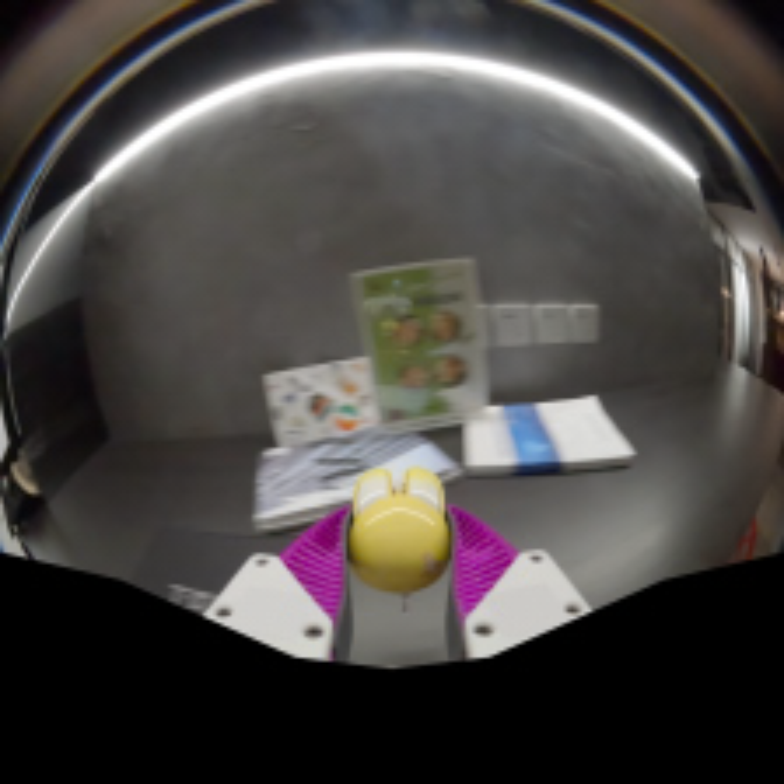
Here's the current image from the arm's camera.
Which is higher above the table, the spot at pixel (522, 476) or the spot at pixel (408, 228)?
spot at pixel (408, 228)
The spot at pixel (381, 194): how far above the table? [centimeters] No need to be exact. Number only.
49
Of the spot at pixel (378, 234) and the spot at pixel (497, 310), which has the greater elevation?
spot at pixel (378, 234)
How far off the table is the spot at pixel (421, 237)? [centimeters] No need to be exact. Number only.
39
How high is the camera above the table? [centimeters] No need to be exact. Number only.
29
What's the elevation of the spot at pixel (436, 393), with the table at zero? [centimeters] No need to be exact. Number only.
8
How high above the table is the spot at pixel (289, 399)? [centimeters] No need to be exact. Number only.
9
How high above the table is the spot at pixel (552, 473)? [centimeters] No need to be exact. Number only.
0
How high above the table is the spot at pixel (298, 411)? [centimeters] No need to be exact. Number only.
7
